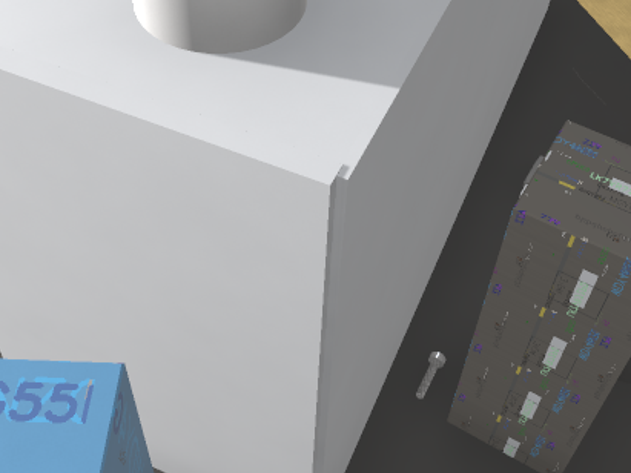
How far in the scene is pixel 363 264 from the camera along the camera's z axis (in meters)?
0.312

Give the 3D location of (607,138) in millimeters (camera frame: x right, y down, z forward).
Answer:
(130, -43, 376)

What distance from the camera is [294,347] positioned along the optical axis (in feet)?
1.037

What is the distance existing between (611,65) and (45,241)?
0.530m

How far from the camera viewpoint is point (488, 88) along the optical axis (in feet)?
1.681

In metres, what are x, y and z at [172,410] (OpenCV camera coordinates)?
(-0.067, 0.082, 0.409)

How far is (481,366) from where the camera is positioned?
44.2 centimetres

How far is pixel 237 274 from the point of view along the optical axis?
0.295m

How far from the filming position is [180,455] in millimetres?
448

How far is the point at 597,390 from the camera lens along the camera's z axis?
0.403 m

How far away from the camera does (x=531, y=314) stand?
39.1 cm

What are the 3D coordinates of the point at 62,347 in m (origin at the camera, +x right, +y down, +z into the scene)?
(-0.120, 0.052, 0.411)

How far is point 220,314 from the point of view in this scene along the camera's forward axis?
0.321 m
